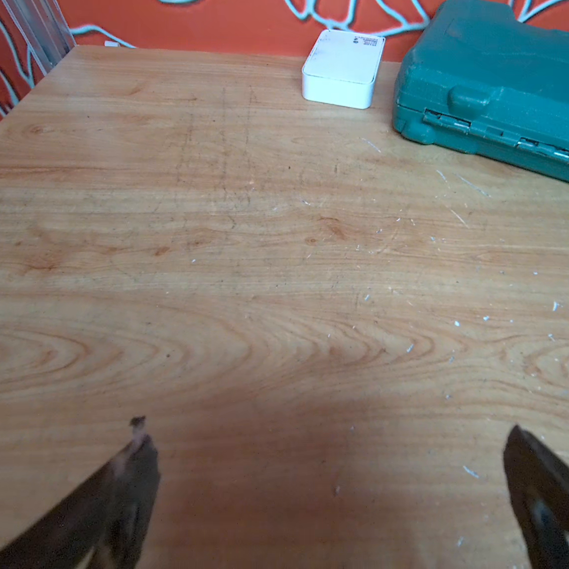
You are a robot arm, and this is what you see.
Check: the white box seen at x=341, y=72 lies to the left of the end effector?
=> No
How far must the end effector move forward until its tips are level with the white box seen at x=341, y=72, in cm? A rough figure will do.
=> About 29 cm
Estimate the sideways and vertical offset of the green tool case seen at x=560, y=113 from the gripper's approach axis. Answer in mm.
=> 168 mm right; 70 mm up
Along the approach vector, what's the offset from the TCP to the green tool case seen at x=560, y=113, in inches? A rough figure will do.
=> About 7 in
